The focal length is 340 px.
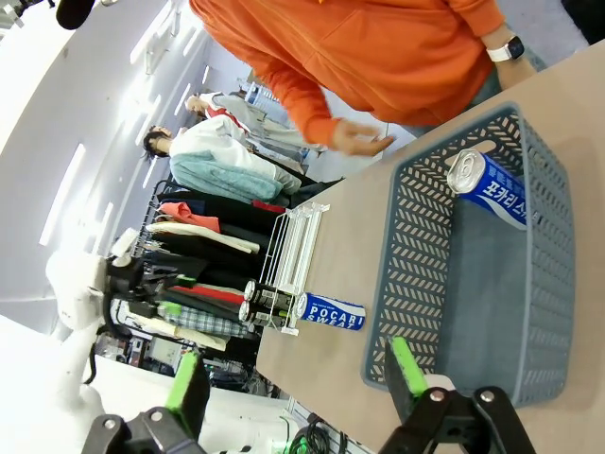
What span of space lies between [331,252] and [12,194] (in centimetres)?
270.6

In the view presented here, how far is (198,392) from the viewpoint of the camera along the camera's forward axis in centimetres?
10.8

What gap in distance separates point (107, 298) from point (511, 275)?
73.3 centimetres

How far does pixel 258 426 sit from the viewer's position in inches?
34.85

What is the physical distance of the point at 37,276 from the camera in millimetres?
2645

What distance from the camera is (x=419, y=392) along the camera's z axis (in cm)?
9.8

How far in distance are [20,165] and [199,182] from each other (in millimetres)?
1789

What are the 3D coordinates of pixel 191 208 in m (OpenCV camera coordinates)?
(-0.569, -0.128, 1.681)

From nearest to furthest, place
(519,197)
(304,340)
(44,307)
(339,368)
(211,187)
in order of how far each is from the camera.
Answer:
1. (519,197)
2. (339,368)
3. (304,340)
4. (211,187)
5. (44,307)

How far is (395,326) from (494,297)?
0.139 metres

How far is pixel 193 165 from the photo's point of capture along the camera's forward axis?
1.682 metres

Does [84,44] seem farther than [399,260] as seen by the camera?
Yes

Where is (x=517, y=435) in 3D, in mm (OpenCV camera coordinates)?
(58, 55, 68)

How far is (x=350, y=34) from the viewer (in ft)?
1.679

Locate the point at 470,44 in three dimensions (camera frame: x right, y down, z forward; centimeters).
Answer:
(30.0, -33.9, 49.8)

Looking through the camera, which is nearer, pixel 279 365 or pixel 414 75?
pixel 414 75

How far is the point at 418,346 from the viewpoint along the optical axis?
1.424ft

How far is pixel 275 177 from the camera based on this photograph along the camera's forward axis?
5.941ft

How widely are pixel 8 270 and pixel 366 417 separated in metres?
3.135

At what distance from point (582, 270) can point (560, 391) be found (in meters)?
0.131

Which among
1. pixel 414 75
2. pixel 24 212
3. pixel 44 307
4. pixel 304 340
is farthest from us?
pixel 44 307

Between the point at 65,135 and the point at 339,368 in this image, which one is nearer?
the point at 339,368

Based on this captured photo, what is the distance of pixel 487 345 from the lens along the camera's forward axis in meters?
0.379
